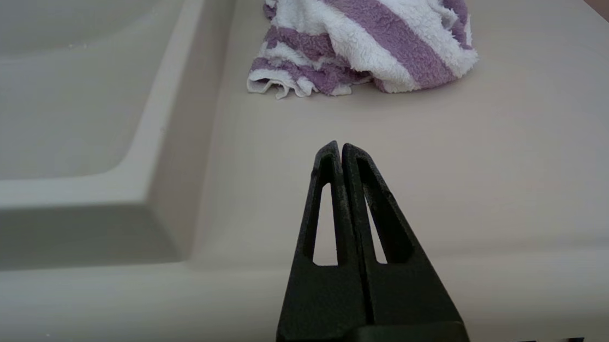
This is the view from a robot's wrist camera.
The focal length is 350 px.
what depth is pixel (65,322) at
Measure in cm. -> 18.0 cm
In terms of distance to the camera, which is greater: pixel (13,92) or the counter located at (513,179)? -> Pixel (13,92)
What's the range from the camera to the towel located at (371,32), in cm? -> 23.7 cm
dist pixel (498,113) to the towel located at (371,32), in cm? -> 12.0 cm
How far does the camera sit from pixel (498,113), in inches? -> 10.5 in
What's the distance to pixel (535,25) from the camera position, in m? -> 0.339 m
